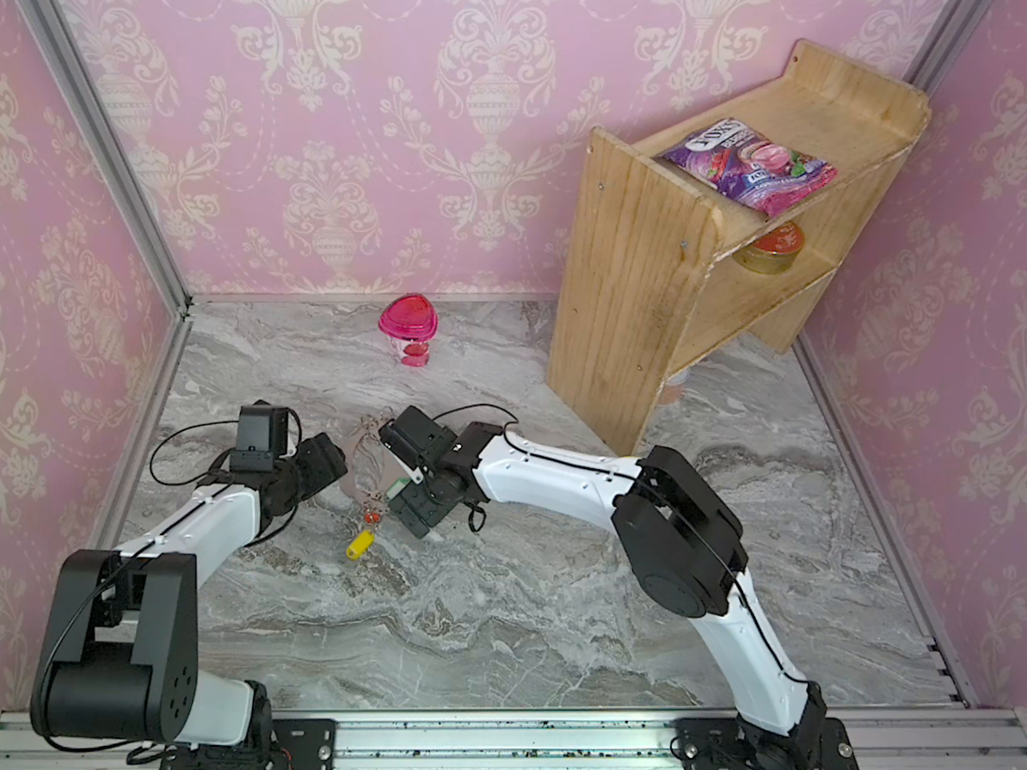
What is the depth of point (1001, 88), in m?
0.810
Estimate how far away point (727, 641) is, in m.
0.591
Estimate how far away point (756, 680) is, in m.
0.604
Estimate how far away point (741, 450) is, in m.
1.013
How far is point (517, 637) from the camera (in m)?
0.833
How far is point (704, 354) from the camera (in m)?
0.880
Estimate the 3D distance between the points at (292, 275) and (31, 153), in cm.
47.5
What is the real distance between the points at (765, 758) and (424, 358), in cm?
72.1
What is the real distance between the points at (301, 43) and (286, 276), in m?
0.452
